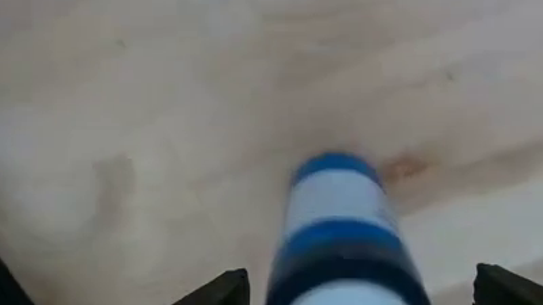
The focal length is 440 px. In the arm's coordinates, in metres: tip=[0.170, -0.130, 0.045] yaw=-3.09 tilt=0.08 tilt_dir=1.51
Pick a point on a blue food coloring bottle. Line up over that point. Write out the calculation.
Blue food coloring bottle: pixel (345, 300)
Going straight down, the gripper lands at: (359, 277)
Error right in the image: about -0.004 m
Error up in the image: about 0.010 m, ignoring height (the point only appears below the landing spot because of the viewpoint)
Image right, in the arm's axes = (cos(yaw), sin(yaw)) = (cos(-3.09), sin(-3.09)) = (-0.999, -0.052)
Image up, in the arm's axes = (-sin(yaw), cos(yaw)) = (0.052, -0.999)
Move = error right * image right + error up * image up = -0.004 * (-0.999, -0.052) + 0.010 * (0.052, -0.999) = (0.005, -0.010) m
New position = tip + move = (0.170, -0.130) + (0.005, -0.010) = (0.175, -0.140) m
Length of the move = sqrt(0.005^2 + (-0.010)^2) = 0.011 m
Lined up before the move (within 0.02 m)? 0.011 < 0.02, so yes
